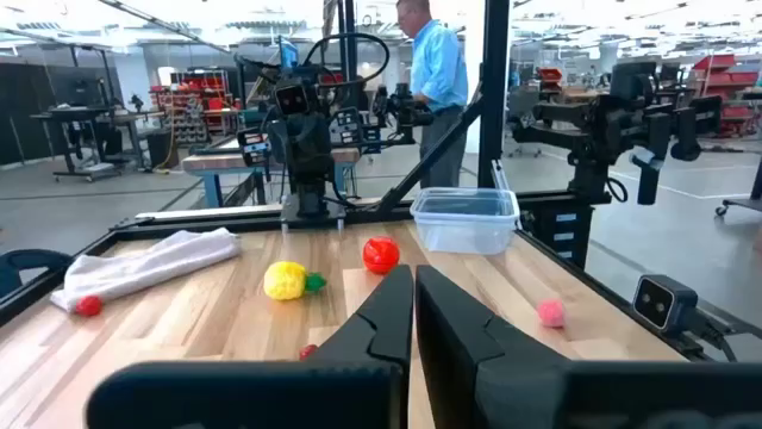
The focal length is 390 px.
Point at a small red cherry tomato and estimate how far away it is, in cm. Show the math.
Position in the image: (382, 249)
Edges: (367, 268), (393, 241)
Apparent size = √((393 - 367)² + (268 - 241)²) = 37 px
Actual size ≈ 5.6 cm
Distance from the camera = focal length × actual size / apparent size = 390 × 5.6 / 37 = 59.0 cm
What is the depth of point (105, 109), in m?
4.85
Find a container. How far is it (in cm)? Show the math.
Position in the image: (464, 230)
Edges: (416, 221), (516, 221)
Apparent size = 516 - 416 = 100 px
Actual size ≈ 15.3 cm
Distance from the camera = focal length × actual size / apparent size = 390 × 15.3 / 100 = 59.7 cm
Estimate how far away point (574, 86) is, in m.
4.71
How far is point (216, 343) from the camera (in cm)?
41.7
